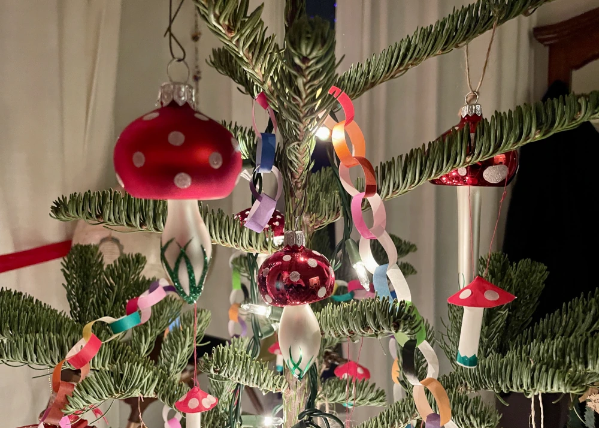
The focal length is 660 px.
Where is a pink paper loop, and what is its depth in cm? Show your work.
Position in the image: (375, 216)
Opposite edges: (362, 192), (375, 238)
Apparent size = √((375 - 362)² + (238 - 192)²) = 48 px
Real size ≈ 2.4 cm
Depth = focal length × real size / apparent size = 660 × 2.4 / 48 = 33.0 cm
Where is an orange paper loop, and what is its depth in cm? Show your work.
Position in the image: (438, 397)
Opposite edges: (420, 380), (447, 421)
Apparent size = √((447 - 420)² + (421 - 380)²) = 49 px
Real size ≈ 2.4 cm
Depth = focal length × real size / apparent size = 660 × 2.4 / 49 = 32.3 cm
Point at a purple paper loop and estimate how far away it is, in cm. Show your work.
Position in the image: (263, 204)
Opposite edges: (253, 230), (277, 168)
Apparent size = √((277 - 253)² + (230 - 168)²) = 66 px
Real size ≈ 3.4 cm
Depth = focal length × real size / apparent size = 660 × 3.4 / 66 = 34.0 cm
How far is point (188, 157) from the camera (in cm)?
27.5
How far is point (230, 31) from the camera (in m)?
0.284
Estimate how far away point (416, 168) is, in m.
0.370
